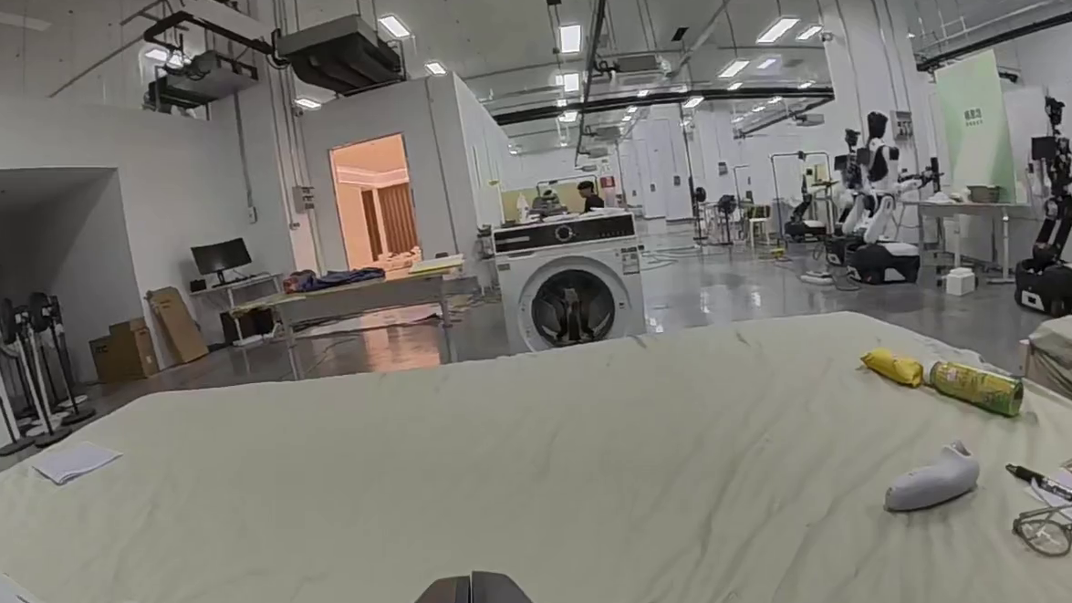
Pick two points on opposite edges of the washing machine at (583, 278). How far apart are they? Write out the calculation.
Real size ≈ 58.2 cm
Opposite edges: (500, 290), (639, 271)
Size in pixels = sqrt((639 - 500)^2 + (290 - 271)^2) = 140 px
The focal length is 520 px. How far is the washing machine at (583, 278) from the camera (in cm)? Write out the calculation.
Depth = focal length * real size / size in pixels = 520 * 58.2 / 140 = 216.2 cm
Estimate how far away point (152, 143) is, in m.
5.02
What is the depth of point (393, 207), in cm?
715.8
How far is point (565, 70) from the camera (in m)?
7.65
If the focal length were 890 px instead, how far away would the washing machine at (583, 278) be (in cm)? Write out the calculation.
Depth = focal length * real size / size in pixels = 890 * 58.2 / 140 = 370.0 cm
